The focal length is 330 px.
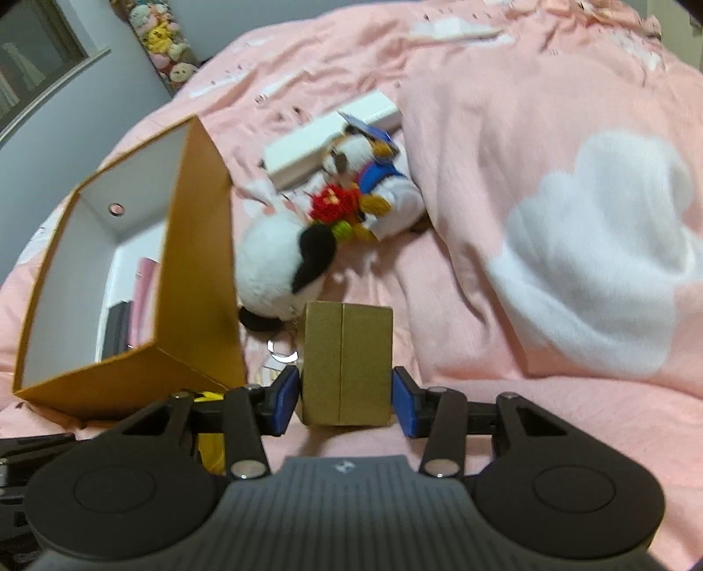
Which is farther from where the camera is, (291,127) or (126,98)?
(126,98)

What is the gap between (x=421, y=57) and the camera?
0.44 meters

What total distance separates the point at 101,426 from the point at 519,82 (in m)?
0.50

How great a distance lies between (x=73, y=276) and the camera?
1.032 ft

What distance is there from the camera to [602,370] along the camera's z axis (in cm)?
11.4

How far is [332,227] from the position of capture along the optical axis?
270 millimetres

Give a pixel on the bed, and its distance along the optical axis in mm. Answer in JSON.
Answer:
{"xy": [505, 132], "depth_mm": 173}

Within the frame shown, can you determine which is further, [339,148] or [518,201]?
[339,148]

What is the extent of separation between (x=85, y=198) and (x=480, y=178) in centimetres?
50.1

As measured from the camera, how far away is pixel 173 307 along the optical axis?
0.668ft

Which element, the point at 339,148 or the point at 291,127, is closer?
the point at 339,148

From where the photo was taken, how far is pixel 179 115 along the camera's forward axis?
569 millimetres

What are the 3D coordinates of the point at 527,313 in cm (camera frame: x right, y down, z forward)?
(9.5, 0.8, 15.5)

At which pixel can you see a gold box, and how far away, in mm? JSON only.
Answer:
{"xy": [347, 363], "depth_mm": 138}

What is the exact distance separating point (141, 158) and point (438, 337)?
41.3 centimetres

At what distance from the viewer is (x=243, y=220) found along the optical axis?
1.145 ft

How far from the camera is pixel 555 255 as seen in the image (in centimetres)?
13.6

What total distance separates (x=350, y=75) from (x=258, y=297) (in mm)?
397

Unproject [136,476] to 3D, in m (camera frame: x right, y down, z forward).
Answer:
(-0.041, 0.035, 0.047)
